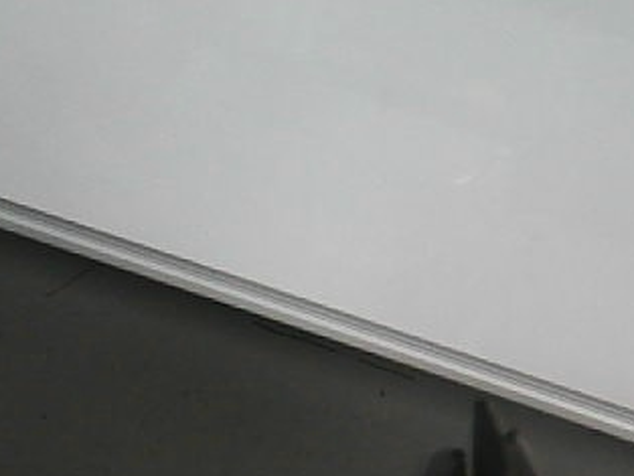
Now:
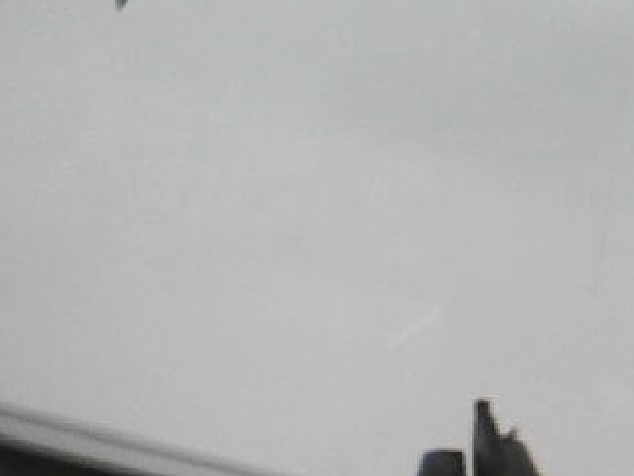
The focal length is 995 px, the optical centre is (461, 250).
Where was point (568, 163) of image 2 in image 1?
out of view
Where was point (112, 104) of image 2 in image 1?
out of view
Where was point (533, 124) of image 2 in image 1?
out of view
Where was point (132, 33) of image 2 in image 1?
out of view
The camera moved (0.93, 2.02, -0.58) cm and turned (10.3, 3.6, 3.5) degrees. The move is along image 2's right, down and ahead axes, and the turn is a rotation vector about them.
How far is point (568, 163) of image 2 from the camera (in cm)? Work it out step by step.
Same point in image 1: out of view, so can't triangulate
Estimated depth ≈ 39.4 cm
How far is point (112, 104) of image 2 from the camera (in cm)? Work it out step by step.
Same point in image 1: out of view, so can't triangulate
Estimated depth ≈ 41.5 cm
